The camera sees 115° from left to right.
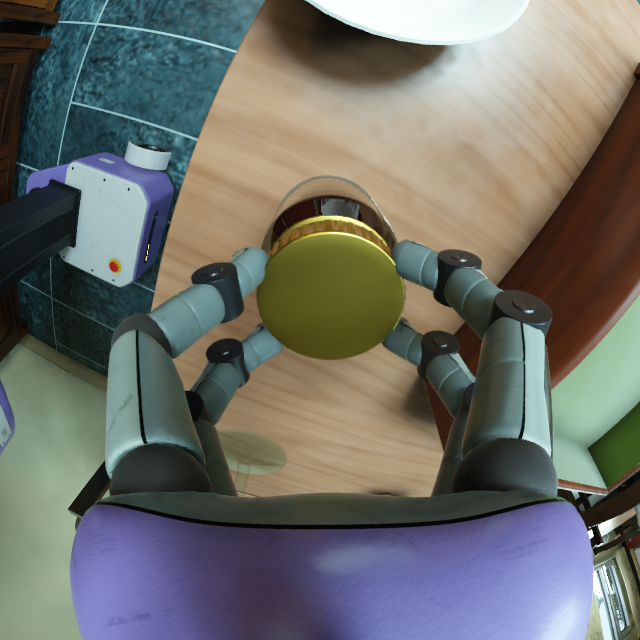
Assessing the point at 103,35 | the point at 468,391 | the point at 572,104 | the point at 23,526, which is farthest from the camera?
the point at 23,526

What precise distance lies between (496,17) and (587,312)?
18.0 centimetres

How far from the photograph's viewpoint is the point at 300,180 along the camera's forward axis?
202 mm

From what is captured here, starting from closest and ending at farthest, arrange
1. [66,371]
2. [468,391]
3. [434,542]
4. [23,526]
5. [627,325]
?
[434,542]
[468,391]
[627,325]
[23,526]
[66,371]

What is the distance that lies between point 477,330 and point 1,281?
2.862ft

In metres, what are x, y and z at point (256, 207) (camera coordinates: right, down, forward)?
(-0.045, -0.079, 0.213)

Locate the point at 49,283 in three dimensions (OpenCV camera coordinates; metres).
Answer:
(-1.256, -0.169, 1.102)

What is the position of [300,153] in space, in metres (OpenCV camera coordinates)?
(-0.013, -0.110, 0.191)

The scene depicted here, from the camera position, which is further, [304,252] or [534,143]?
[534,143]

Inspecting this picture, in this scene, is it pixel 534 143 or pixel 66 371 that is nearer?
pixel 534 143

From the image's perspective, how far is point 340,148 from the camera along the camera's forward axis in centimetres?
18.9

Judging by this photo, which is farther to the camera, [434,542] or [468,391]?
[468,391]

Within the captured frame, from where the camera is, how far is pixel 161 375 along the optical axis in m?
0.063

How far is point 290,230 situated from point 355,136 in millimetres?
103

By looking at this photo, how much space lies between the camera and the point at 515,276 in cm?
22.2

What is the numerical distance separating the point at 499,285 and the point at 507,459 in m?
0.237

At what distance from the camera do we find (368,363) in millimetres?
291

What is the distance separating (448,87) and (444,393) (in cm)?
19.1

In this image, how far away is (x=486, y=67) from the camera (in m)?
0.147

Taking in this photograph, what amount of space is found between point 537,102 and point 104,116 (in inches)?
46.48

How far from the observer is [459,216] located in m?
0.211

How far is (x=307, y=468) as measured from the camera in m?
0.401

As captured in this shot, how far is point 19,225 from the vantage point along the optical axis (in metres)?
0.472
